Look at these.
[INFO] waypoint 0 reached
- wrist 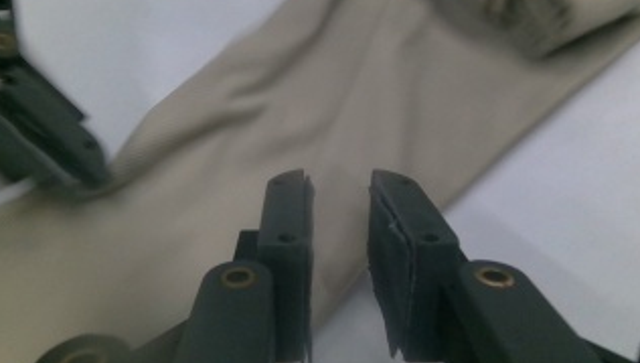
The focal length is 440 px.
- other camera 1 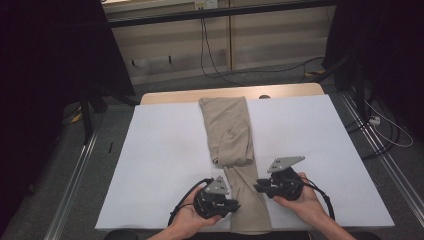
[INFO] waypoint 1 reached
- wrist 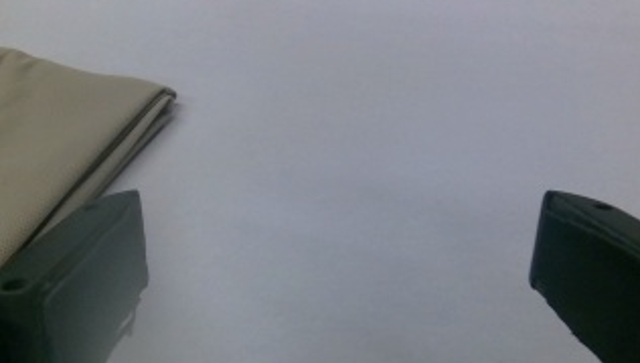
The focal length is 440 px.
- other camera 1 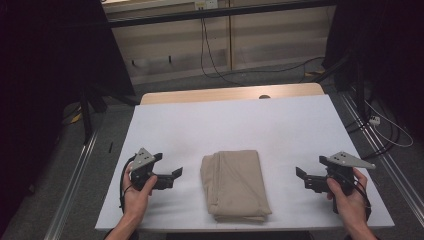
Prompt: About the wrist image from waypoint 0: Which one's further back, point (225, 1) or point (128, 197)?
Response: point (225, 1)

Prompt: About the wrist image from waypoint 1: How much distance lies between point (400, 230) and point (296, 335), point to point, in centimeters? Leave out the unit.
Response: 5.6

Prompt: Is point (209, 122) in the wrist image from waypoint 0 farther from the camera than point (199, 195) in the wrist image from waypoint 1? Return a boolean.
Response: False

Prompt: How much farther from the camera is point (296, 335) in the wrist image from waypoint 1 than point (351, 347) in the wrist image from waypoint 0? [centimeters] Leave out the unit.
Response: 2.4

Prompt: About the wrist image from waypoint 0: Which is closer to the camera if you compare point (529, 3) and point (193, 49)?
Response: point (529, 3)

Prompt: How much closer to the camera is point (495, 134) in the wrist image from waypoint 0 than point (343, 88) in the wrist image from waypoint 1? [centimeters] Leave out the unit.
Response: 10.2

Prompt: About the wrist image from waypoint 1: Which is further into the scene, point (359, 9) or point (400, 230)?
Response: point (359, 9)

